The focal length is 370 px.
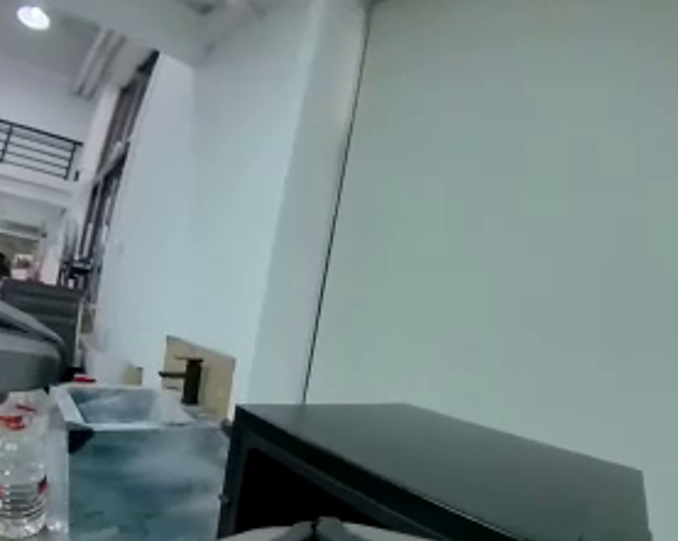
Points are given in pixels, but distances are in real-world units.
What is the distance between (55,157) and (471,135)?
6740mm

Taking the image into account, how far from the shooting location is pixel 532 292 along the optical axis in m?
0.81

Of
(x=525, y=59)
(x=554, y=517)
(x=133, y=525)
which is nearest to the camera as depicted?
(x=554, y=517)

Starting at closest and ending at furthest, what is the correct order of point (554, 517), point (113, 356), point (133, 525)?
point (554, 517), point (133, 525), point (113, 356)

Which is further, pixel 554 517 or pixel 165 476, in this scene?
pixel 165 476

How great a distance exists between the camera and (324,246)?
1276 millimetres

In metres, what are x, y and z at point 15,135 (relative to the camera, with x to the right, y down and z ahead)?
(-5.126, -2.390, 4.760)

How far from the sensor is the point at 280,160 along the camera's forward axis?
1208 mm

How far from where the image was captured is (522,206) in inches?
34.12

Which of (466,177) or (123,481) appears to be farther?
(466,177)

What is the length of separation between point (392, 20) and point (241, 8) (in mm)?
844

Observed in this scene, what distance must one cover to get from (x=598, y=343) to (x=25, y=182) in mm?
7050

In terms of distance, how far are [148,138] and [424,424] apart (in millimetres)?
2660

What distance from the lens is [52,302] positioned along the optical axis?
168.3 cm

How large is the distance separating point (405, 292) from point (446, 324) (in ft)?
0.53

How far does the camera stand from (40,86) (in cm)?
494.4

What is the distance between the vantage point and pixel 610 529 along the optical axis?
0.535 feet

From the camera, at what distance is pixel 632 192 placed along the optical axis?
0.70m

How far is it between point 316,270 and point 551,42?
0.98 meters

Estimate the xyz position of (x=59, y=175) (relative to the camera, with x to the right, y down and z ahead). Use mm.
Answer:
(-4556, -1738, 5254)

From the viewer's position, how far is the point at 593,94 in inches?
31.29

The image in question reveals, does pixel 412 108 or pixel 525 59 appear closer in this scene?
pixel 525 59

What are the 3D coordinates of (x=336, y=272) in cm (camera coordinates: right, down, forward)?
(-0.8, 0.7, 123.1)
